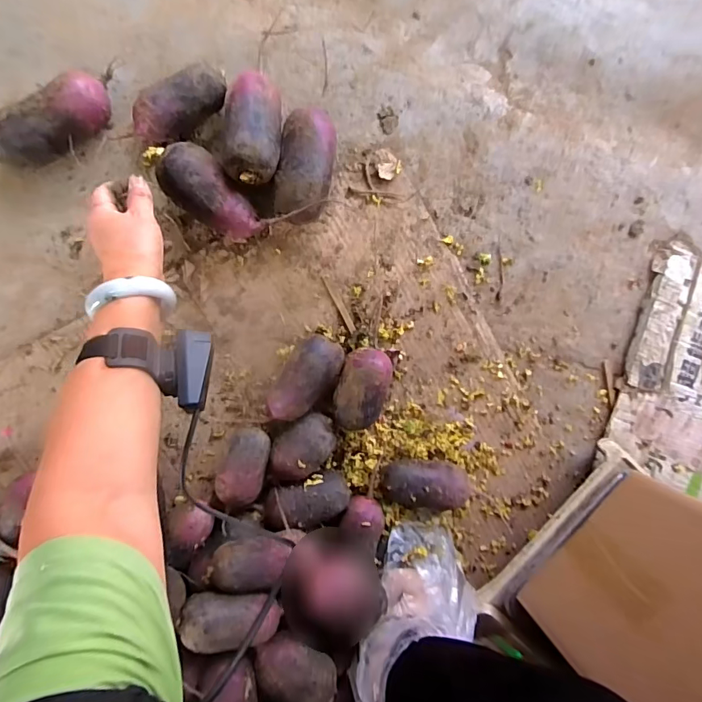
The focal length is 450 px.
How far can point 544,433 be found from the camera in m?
0.61

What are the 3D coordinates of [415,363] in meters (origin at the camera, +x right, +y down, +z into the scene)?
(0.083, 0.017, 0.585)

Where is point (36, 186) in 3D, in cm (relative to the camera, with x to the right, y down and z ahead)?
(-35.8, -18.7, 51.5)

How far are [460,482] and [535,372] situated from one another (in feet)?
0.60

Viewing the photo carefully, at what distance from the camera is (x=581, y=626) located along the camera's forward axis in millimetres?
443

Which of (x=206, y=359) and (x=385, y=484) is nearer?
(x=206, y=359)

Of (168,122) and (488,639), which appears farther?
(488,639)

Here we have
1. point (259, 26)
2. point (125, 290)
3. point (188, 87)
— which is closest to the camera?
point (125, 290)

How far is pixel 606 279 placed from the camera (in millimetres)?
619

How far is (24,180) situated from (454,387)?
564mm

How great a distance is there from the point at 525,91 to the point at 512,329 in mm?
311

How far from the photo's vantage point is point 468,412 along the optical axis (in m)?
0.60

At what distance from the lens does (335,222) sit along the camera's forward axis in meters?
0.56

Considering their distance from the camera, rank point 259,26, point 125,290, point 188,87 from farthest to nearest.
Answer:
point 259,26, point 188,87, point 125,290

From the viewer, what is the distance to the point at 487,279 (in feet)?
1.94

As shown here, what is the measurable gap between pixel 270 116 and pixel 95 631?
0.47 metres

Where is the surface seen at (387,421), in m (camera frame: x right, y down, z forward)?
(0.048, 0.091, 0.588)

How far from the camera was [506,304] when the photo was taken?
59.8 centimetres

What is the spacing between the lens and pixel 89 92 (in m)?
0.47

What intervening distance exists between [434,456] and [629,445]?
274 mm

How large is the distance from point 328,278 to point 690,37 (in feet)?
1.92

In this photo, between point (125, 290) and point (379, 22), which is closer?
point (125, 290)

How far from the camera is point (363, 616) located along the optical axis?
51.1cm
